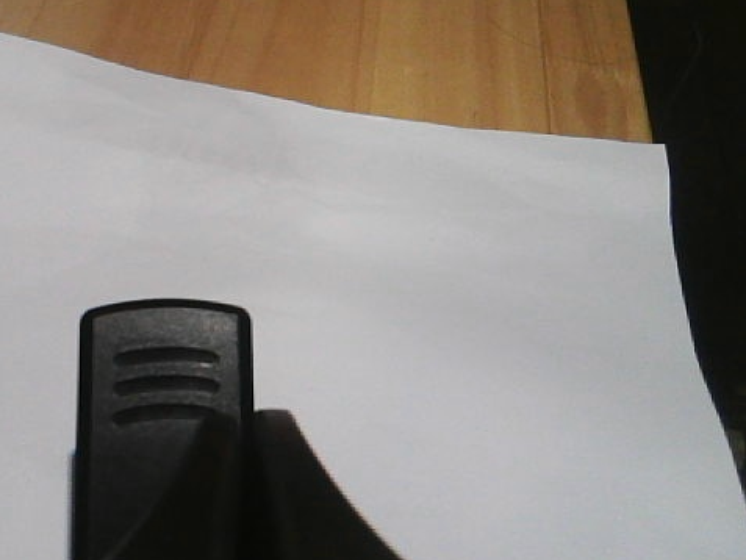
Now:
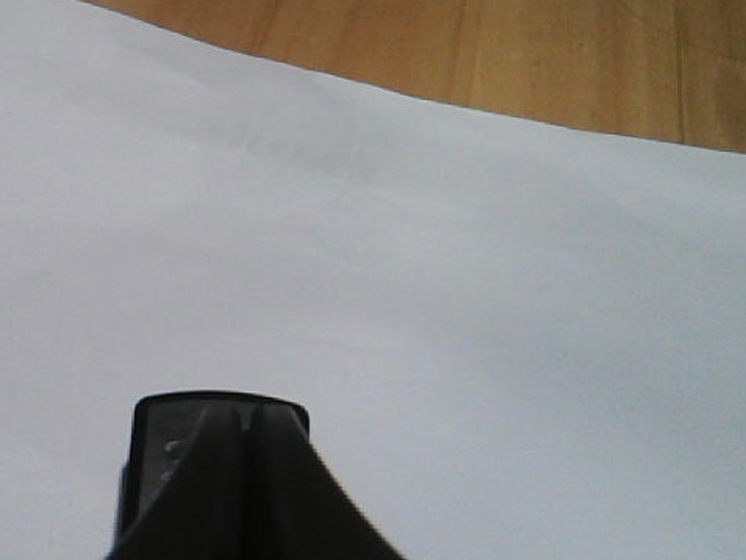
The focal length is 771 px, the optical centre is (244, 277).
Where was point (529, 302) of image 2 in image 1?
[427, 267]
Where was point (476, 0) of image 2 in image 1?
[372, 26]
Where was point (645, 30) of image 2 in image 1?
[514, 44]
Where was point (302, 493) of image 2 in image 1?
on the gripper
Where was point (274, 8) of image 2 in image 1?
[199, 39]
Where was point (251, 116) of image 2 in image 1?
[183, 130]
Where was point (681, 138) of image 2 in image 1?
[548, 130]
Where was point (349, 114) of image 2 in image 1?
[269, 125]
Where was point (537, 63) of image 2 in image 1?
[425, 75]
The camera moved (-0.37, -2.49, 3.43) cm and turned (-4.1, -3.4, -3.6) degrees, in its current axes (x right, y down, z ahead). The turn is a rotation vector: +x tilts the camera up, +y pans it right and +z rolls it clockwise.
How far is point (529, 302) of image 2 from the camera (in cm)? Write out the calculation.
In image 1: (427, 267)
Lens distortion: small
With the camera's turn undone = (427, 267) rotated by (4.1, 3.4, 3.6) degrees = (479, 224)
Shift in y = 224 - 302 = -78 px
Pixels from centre = 224 - 277 = -53 px
Depth = (focal length * move down - pixels from centre * move ahead) / shift = (771 * (-2.49) - (-53) * 3.43) / (-78) = (-1919.79 - (-181.79)) / (-78) = -1738 / (-78) = 22.3 cm
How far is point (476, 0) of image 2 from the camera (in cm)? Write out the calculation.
In image 1: (372, 26)
Lens distortion: small
With the camera's turn undone = (372, 26) rotated by (4.1, 3.4, 3.6) degrees = (442, -30)
Shift in x = 442 - 476 = -34 px
Pixels from centre = 442 - 244 = 198 px
Depth = (focal length * move right - pixels from centre * move ahead) / shift = (771 * (-0.37) - 198 * 3.43) / (-34) = (-285.27 - 679.14) / (-34) = -964.41 / (-34) = 28.4 cm
